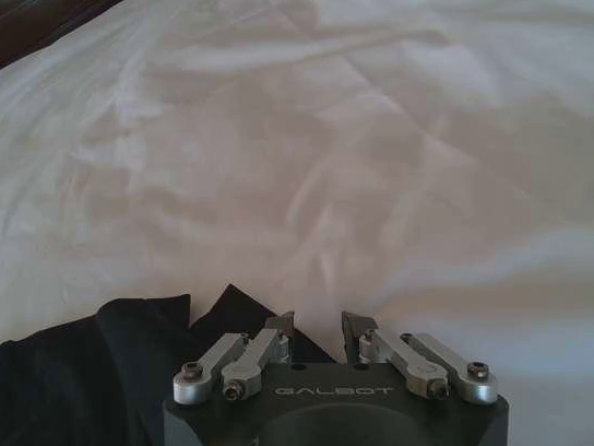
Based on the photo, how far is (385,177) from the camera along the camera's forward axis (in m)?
0.29

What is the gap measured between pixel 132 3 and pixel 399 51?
96.2 cm

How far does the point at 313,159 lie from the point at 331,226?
85mm

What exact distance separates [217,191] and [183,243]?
0.06 m

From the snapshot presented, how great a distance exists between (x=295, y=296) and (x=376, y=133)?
0.15 metres

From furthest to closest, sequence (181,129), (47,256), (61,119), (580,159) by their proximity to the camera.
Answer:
(61,119)
(181,129)
(47,256)
(580,159)

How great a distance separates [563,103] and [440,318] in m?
0.17

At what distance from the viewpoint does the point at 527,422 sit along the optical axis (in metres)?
0.16

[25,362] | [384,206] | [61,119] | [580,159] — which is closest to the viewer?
[580,159]

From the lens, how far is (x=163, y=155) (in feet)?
1.46

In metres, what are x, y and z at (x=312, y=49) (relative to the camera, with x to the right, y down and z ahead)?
(0.017, -0.186, 0.461)

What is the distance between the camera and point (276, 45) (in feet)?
1.65

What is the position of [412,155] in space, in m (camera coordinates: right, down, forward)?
(0.079, -0.046, 0.294)

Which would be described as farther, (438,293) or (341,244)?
(341,244)

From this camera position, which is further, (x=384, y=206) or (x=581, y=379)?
(x=384, y=206)

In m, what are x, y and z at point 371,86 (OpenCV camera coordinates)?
(0.065, -0.118, 0.372)

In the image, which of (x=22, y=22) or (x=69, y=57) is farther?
(x=22, y=22)

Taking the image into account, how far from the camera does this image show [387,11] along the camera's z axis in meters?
0.44

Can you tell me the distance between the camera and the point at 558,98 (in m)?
0.26

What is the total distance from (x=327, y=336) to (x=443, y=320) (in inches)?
2.29

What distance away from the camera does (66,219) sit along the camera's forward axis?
44.2 cm

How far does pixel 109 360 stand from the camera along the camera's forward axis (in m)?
0.28

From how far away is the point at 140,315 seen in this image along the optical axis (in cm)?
28.6
